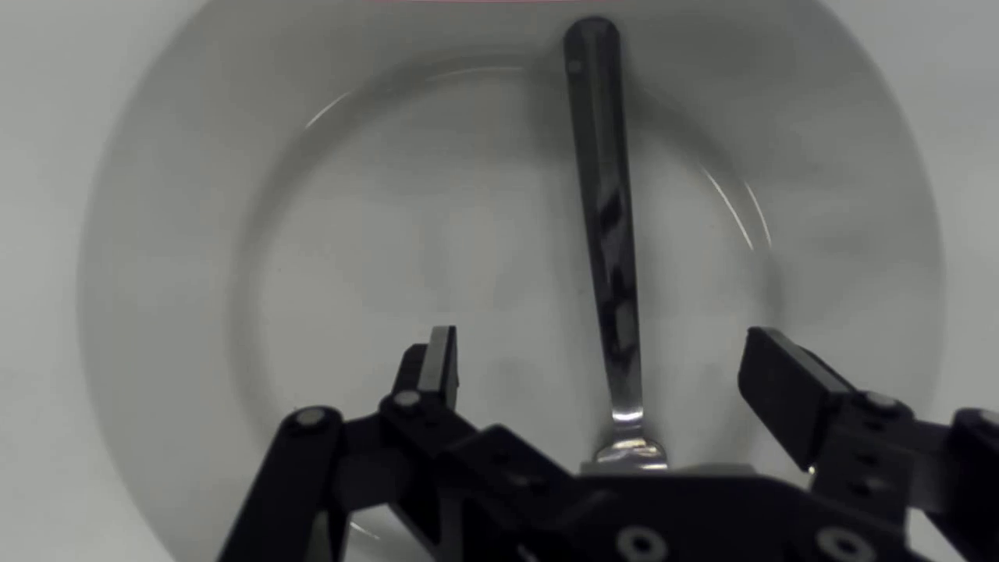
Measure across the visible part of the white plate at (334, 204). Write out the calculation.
True size ≈ 25.7 cm
Edges: (79, 297), (926, 181)
Size in pixels = √((926 - 79)² + (297 - 181)²) = 855 px
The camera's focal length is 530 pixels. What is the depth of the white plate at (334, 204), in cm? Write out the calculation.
Distance = focal length × true size / size in pixels = 530 × 25.7 / 855 = 15.9 cm
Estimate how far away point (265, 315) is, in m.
0.180
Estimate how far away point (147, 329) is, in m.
0.171
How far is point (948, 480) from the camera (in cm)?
10.4
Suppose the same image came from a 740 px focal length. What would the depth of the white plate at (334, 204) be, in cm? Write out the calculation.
Distance = focal length × true size / size in pixels = 740 × 25.7 / 855 = 22.2 cm
